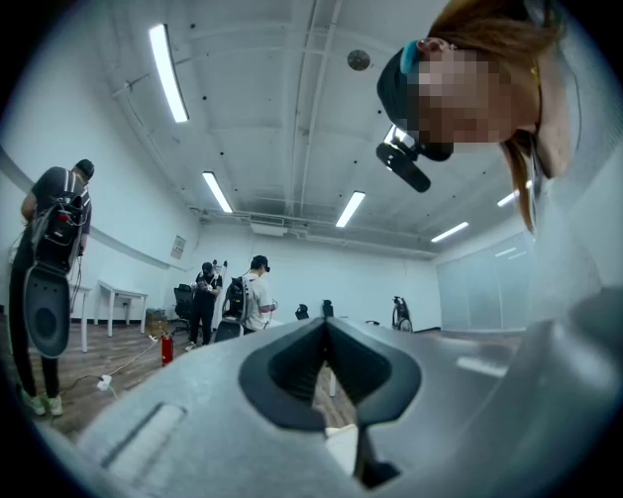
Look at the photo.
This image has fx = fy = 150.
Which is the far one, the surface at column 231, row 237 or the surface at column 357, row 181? The surface at column 231, row 237
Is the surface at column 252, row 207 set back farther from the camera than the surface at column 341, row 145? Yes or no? Yes
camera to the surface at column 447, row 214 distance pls Approx. 3.30 metres
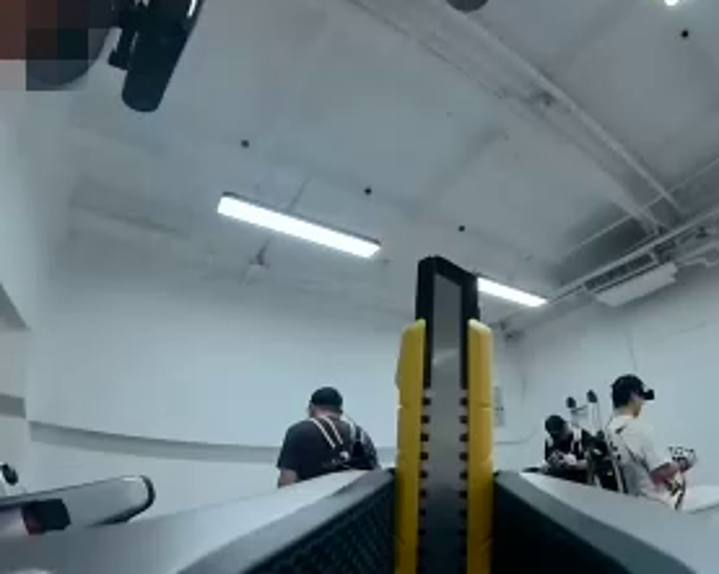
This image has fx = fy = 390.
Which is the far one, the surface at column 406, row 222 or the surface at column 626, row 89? The surface at column 406, row 222
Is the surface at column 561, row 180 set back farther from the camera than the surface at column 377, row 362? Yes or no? No
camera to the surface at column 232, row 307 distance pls Approx. 3.63 metres
